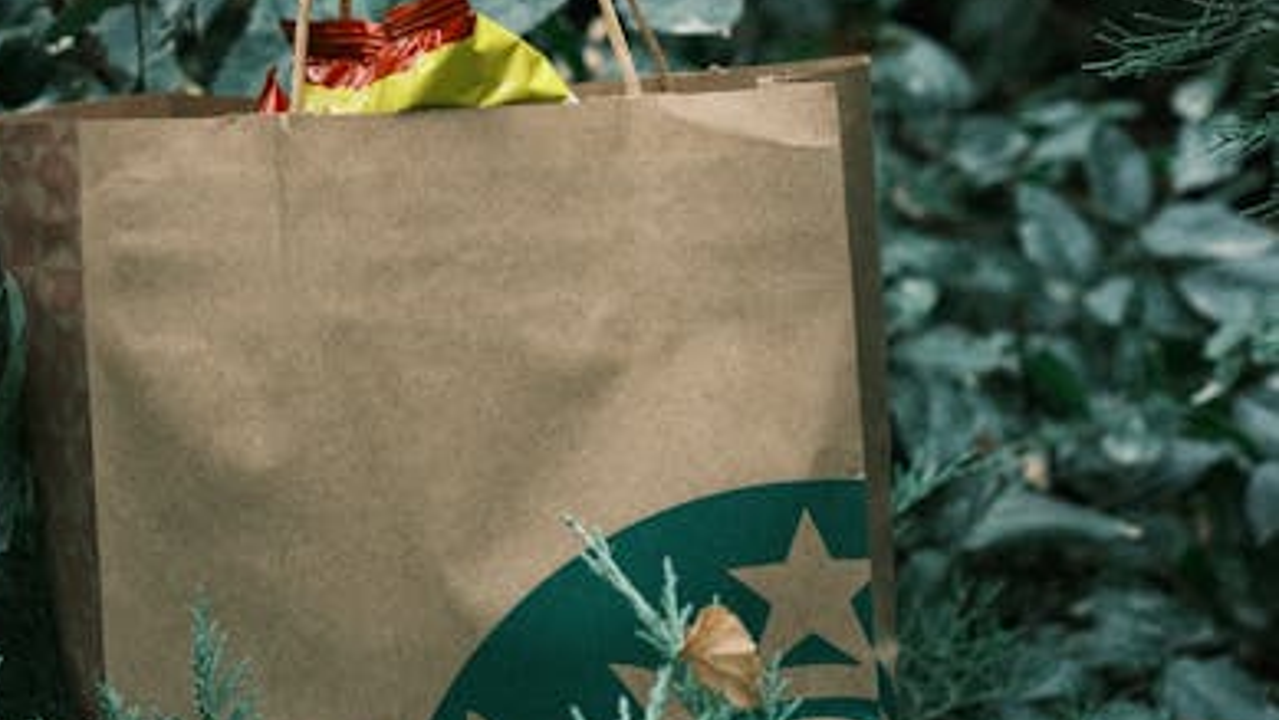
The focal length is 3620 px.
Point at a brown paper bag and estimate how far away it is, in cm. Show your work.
Pixel: (461, 406)
Opposite edges: (34, 379), (882, 425)
Span in the image = √((882 − 34)² + (425 − 379)²) = 849 px
True span ≈ 25.7 cm
Depth = focal length × true span ÷ span in the image = 3620 × 25.7 ÷ 849 = 109.6 cm
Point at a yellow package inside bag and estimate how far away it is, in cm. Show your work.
Pixel: (419, 60)
Opposite edges: (271, 70), (544, 57)
Span in the image = √((544 − 271)² + (70 − 57)²) = 273 px
True span ≈ 8.5 cm
Depth = focal length × true span ÷ span in the image = 3620 × 8.5 ÷ 273 = 112.7 cm
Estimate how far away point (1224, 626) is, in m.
1.416
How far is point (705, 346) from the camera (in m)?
1.099
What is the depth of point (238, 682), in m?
1.099
